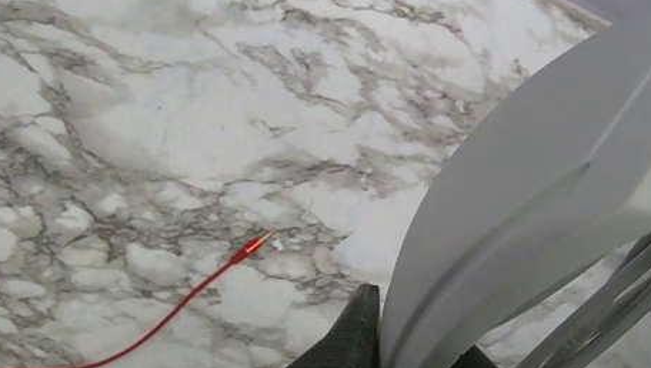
(1) Which is farther from the spot the photo was taken from, the spot at pixel (394, 180) or the spot at pixel (294, 367)?
Solution: the spot at pixel (394, 180)
(2) From the camera's point of view, is the spot at pixel (448, 33) more than 34 cm away? Answer yes or no.
Solution: yes
(3) Depth estimate for the spot at pixel (557, 107), please.
Solution: about 8.3 cm
(4) What is the depth value of the spot at pixel (446, 159)?
Solution: about 52.5 cm
(5) Compared with the spot at pixel (157, 72), is the spot at pixel (508, 84) closer to the camera? Answer yes or no.
Solution: no
(6) Please determine how far apart the spot at pixel (394, 180) and the spot at pixel (446, 159) are.
Solution: about 5.4 cm
(7) Now find how far the spot at pixel (294, 367) is from the spot at pixel (557, 107).
Solution: about 5.4 cm
